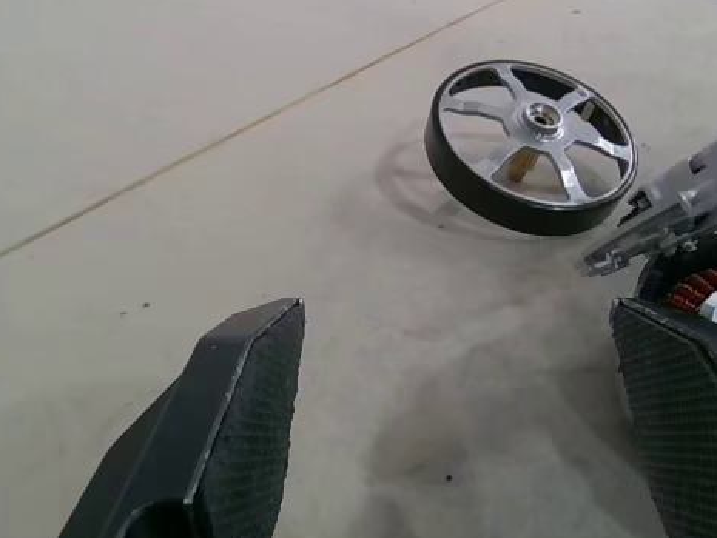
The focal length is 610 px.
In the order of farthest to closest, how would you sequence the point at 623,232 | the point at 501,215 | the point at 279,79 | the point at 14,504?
the point at 279,79 > the point at 501,215 > the point at 623,232 > the point at 14,504

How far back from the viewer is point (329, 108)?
0.284 meters

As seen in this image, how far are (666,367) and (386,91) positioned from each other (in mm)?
244

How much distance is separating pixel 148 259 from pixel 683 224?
0.512ft

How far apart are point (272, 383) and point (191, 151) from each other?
0.604 feet

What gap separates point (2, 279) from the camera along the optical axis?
0.626 ft

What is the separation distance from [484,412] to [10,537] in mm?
104

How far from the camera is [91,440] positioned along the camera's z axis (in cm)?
14.4

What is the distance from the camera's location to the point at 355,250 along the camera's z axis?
20.0 cm

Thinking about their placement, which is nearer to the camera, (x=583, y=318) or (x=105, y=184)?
(x=583, y=318)

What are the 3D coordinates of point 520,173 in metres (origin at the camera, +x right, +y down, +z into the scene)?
(0.060, -0.035, 0.221)

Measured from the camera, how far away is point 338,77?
1.037 ft

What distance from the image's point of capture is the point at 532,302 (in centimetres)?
17.8

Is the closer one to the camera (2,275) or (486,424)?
(486,424)

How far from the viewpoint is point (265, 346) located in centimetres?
8.4

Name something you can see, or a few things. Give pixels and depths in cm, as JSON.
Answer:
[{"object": "spoked rotor", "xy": [531, 165], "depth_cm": 22.2}]

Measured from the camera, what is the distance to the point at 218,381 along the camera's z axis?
0.234 feet

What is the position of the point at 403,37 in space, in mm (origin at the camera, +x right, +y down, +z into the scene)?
(28, -142, 370)
